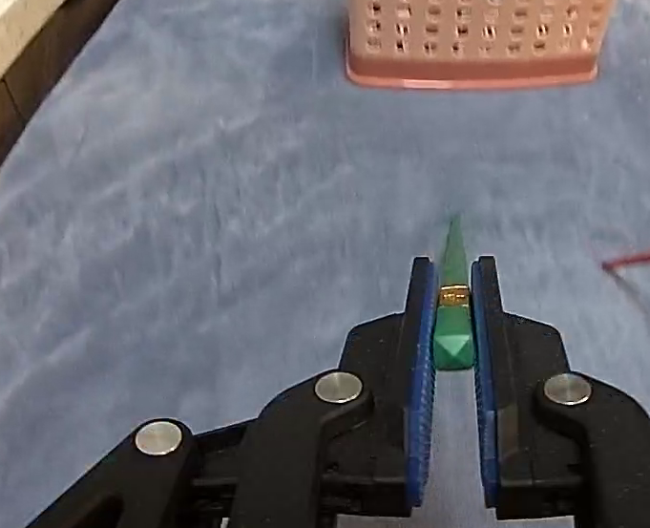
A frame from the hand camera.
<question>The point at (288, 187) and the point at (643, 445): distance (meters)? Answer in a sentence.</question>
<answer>The distance separating the point at (288, 187) and the point at (643, 445) is roughly 0.294 metres.</answer>
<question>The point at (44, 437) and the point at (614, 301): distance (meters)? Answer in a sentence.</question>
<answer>The distance separating the point at (44, 437) and the point at (614, 301) is roughly 0.304 metres.</answer>
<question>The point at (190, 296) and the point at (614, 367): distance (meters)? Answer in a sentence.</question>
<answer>The distance separating the point at (190, 296) and the point at (614, 367) is roughly 0.218 metres.</answer>
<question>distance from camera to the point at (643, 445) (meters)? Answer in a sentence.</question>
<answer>In this image, the depth of the point at (643, 445) is roughly 0.064 metres.</answer>
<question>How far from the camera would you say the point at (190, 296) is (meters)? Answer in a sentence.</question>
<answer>Measured from the camera, the point at (190, 296) is 0.307 metres away.</answer>
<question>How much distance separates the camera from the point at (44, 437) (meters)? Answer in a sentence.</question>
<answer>The distance between the lens and the point at (44, 437) is 0.267 metres.</answer>
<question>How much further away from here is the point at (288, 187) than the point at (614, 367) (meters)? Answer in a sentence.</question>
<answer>From the viewpoint, the point at (288, 187) is farther than the point at (614, 367) by approximately 0.076 metres.</answer>
